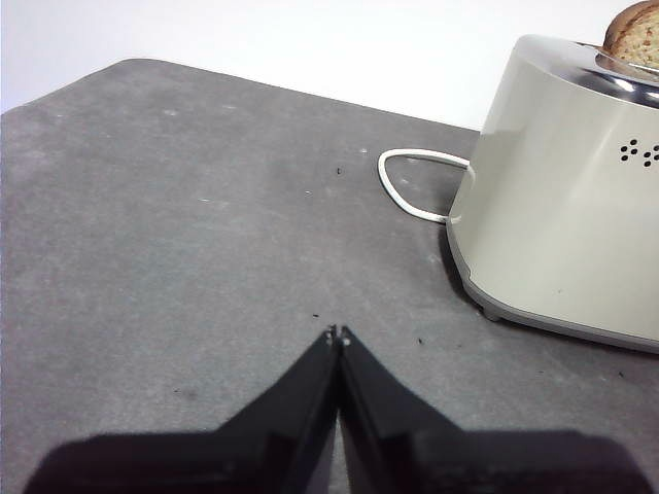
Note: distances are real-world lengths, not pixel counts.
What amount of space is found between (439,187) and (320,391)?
1.533 ft

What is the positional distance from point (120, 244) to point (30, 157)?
0.154 m

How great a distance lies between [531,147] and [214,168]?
0.298m

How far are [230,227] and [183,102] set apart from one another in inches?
11.52

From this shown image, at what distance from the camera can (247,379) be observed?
26.1 centimetres

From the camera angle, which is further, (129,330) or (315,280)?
(315,280)

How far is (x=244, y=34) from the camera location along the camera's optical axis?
700mm

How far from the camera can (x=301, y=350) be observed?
11.27 inches

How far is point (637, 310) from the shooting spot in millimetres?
314

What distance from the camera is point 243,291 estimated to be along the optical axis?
321 millimetres

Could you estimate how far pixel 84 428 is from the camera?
22.0 cm

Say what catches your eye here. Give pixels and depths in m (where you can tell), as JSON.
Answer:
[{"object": "toaster", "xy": [566, 206], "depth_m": 0.284}, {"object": "white power cord", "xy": [390, 188]}]

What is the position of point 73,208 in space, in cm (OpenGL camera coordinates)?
(-20.2, 3.0, -36.1)

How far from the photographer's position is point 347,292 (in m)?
0.343

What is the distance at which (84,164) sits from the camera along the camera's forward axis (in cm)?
41.9

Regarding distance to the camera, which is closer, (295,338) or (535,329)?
(295,338)

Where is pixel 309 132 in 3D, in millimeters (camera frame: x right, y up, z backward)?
(-36, 149, -601)
